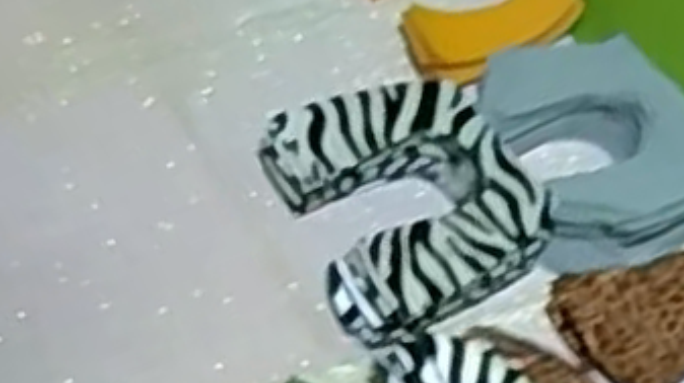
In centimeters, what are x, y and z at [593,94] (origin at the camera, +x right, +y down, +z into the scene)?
(15.9, -6.2, 85.0)

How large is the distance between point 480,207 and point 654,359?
0.132 m

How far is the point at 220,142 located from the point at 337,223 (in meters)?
0.093

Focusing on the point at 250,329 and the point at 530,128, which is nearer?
the point at 250,329

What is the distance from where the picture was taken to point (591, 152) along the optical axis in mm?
864

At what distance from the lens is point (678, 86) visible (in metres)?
0.872

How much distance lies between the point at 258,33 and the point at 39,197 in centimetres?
20.3

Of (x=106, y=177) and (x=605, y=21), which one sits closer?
(x=106, y=177)

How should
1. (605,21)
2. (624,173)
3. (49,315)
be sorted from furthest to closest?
(605,21) → (624,173) → (49,315)

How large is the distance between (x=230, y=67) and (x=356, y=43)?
91 mm

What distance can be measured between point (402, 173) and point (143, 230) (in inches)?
6.59

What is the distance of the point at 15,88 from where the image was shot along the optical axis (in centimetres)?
83.3

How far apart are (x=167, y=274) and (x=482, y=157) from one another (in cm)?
20.7

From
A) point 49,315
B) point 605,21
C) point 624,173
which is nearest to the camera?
point 49,315

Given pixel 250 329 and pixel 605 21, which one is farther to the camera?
pixel 605 21

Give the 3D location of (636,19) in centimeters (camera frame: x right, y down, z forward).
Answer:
(19.2, -11.3, 88.6)

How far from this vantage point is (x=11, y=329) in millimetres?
731

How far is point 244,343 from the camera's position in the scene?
74.9cm

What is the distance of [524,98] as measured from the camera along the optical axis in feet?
2.763

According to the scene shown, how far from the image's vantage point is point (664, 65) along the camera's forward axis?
0.880 m

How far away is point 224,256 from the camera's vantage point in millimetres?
782

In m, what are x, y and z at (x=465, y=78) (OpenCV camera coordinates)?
(0.081, -0.075, 0.882)

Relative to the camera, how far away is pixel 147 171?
31.90 inches
